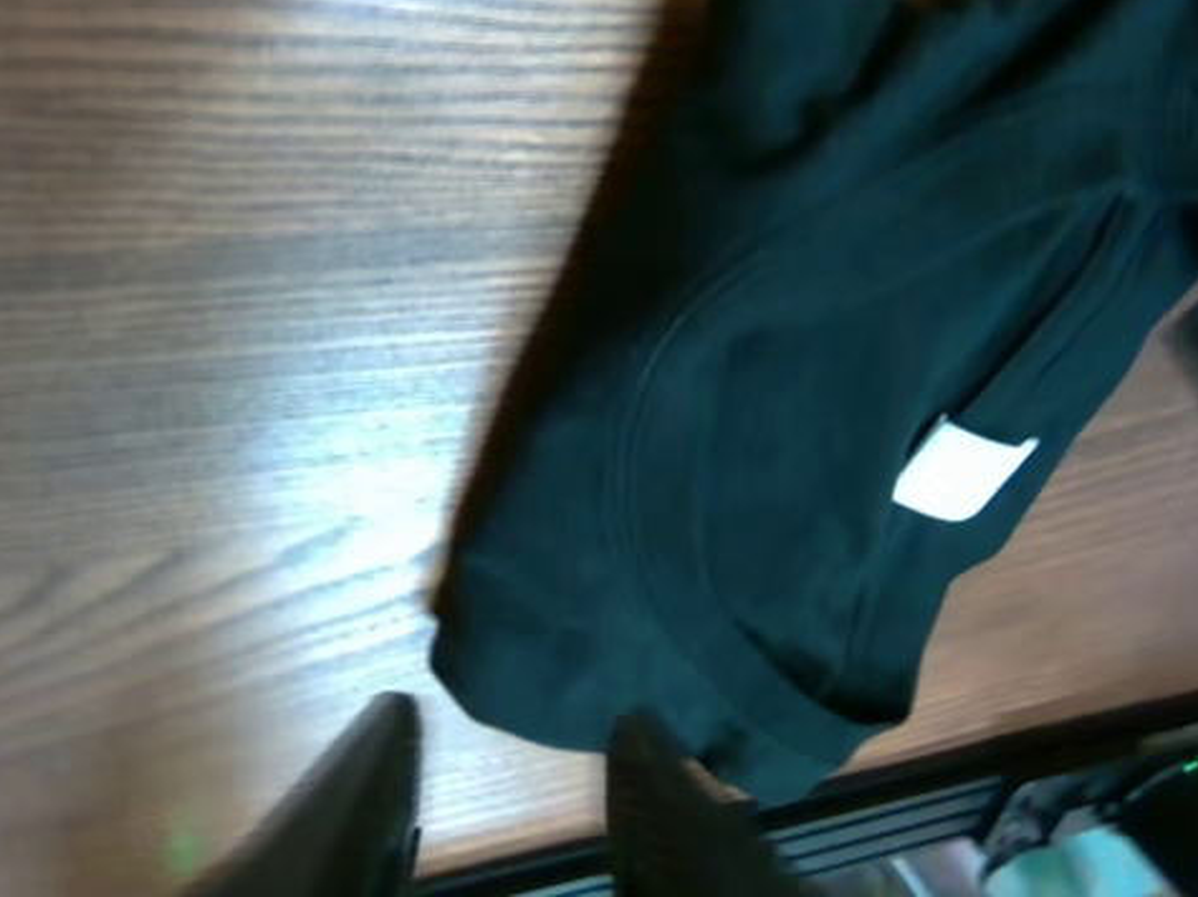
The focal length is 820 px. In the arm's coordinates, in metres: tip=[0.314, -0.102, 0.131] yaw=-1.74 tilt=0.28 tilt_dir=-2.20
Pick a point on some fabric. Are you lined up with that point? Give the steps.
Fabric: pixel (923, 218)
Spot straight below the gripper: (378, 280)
Gap right in the picture ≈ 0.113 m
Gap up in the picture ≈ 0.025 m
Picture right, in the arm's axes = (cos(yaw), sin(yaw)) = (cos(-1.74), sin(-1.74)) = (-0.168, -0.986)
Picture up, in the arm's axes = (-sin(yaw), cos(yaw)) = (0.986, -0.168)
Move = gap right × picture right + gap up × picture up = 0.113 × (-0.168, -0.986) + 0.025 × (0.986, -0.168) = (0.006, -0.116) m
New position = tip + move = (0.314, -0.102) + (0.006, -0.116) = (0.320, -0.218) m
Length of the move = √(0.006² + (-0.116)²) = 0.116 m
Lined up (within 0.02 m)? 0.116 ≥ 0.02, so no
